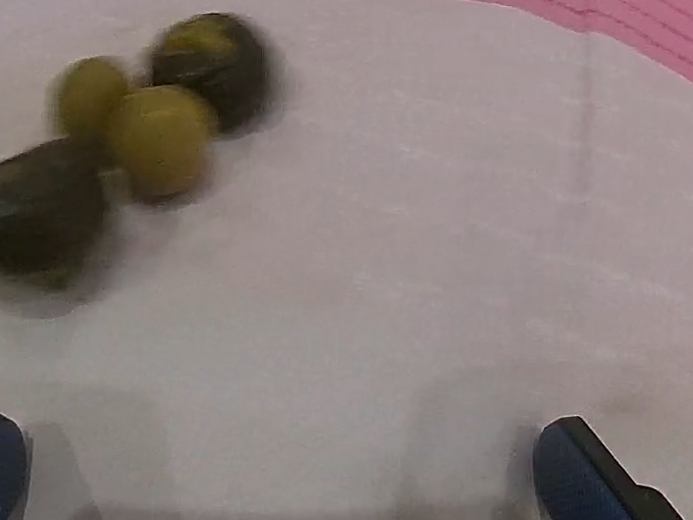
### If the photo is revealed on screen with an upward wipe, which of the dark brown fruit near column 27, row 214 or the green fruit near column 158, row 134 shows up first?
the dark brown fruit

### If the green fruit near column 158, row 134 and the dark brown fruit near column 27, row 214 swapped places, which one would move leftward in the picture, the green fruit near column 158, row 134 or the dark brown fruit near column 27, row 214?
the green fruit

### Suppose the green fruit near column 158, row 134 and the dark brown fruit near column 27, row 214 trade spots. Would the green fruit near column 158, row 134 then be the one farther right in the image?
no

